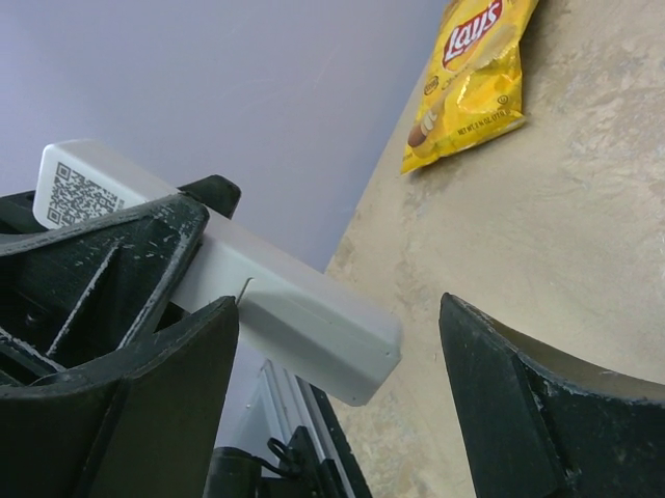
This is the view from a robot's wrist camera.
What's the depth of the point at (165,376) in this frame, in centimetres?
8.9 centimetres
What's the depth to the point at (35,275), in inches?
5.9 inches
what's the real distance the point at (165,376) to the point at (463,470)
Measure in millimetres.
284 millimetres
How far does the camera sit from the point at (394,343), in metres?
0.144 metres
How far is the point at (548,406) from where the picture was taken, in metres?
0.072 metres
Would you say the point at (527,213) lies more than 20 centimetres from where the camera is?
Yes
